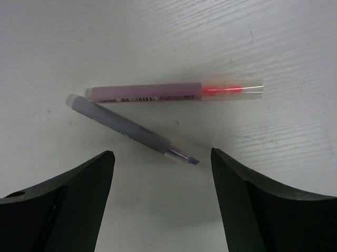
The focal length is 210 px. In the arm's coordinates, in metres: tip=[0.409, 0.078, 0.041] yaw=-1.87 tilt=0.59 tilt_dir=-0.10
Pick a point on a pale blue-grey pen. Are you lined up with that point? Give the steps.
Pale blue-grey pen: at (127, 128)
Going straight down, the gripper lands at: (163, 150)
Error right in the picture ≈ -0.026 m
Error up in the picture ≈ 0.017 m
Picture right, in the arm's axes = (cos(yaw), sin(yaw)) = (cos(-1.87), sin(-1.87)) = (-0.295, -0.956)
Picture up, in the arm's axes = (-sin(yaw), cos(yaw)) = (0.956, -0.295)
Move = error right × picture right + error up × picture up = -0.026 × (-0.295, -0.956) + 0.017 × (0.956, -0.295) = (0.024, 0.020) m
Goal = tip + move = (0.409, 0.078) + (0.024, 0.020) = (0.433, 0.098) m
Distance to move = √(0.024² + 0.020²) = 0.031 m
Lined up (within 0.02 m)? 0.031 ≥ 0.02, so no
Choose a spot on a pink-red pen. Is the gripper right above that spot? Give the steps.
Pink-red pen: at (174, 91)
Going straight down, the gripper lands at: (163, 150)
Error right in the picture ≈ 0.008 m
Error up in the picture ≈ 0.044 m
Picture right, in the arm's axes = (cos(yaw), sin(yaw)) = (cos(-1.87), sin(-1.87)) = (-0.295, -0.956)
Picture up, in the arm's axes = (-sin(yaw), cos(yaw)) = (0.956, -0.295)
Move = error right × picture right + error up × picture up = 0.008 × (-0.295, -0.956) + 0.044 × (0.956, -0.295) = (0.040, -0.021) m
Goal = tip + move = (0.409, 0.078) + (0.040, -0.021) = (0.449, 0.057) m
Distance to move = √(0.040² + (-0.021)²) = 0.045 m
Lined up (within 0.02 m)? 0.045 ≥ 0.02, so no
